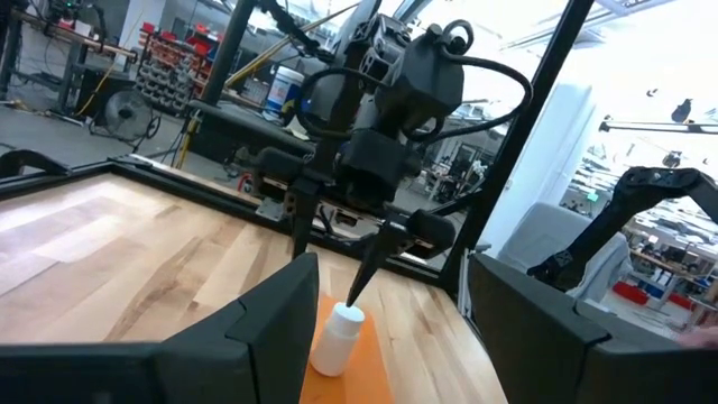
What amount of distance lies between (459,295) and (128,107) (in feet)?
12.362

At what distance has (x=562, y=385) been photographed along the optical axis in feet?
0.210

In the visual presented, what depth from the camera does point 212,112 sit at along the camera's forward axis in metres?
1.056

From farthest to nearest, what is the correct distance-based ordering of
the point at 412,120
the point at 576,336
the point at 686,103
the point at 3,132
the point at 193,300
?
the point at 686,103 > the point at 3,132 > the point at 193,300 > the point at 412,120 > the point at 576,336

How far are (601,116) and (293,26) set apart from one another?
352.7 cm

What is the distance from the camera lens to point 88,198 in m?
0.546

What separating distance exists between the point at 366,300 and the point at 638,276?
173.41 inches

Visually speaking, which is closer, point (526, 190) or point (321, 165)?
point (321, 165)

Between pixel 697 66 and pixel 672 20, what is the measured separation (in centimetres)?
64.2

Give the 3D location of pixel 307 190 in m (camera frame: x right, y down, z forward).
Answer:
(-0.046, -0.013, 0.310)

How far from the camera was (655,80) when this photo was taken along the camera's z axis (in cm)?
359.9

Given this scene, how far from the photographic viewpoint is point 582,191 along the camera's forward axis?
4.028 meters

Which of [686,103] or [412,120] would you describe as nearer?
[412,120]

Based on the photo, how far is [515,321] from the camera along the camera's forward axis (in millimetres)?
79

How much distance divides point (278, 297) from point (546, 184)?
405.2 cm

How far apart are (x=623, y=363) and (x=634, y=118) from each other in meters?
4.725

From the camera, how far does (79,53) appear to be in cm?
342.3

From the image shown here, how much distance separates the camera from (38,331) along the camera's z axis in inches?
11.96

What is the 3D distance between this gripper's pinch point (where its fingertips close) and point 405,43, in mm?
286

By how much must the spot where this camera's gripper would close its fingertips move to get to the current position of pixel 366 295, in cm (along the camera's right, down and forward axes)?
(-0.3, 13.6, 51.4)

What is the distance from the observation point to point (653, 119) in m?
3.658

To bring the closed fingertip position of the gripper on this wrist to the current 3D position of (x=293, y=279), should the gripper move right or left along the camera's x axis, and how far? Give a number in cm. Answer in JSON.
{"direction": "left", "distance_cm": 2.6}

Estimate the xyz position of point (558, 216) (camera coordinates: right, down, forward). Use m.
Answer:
(0.920, 0.049, 1.697)

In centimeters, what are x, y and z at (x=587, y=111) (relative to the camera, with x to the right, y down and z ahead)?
(217.9, -90.8, 348.7)

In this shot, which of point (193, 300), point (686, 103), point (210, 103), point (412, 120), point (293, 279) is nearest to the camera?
point (293, 279)

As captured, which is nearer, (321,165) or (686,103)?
(321,165)

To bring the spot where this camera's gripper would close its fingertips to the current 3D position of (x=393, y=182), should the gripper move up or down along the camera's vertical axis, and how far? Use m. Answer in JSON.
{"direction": "up", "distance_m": 0.038}
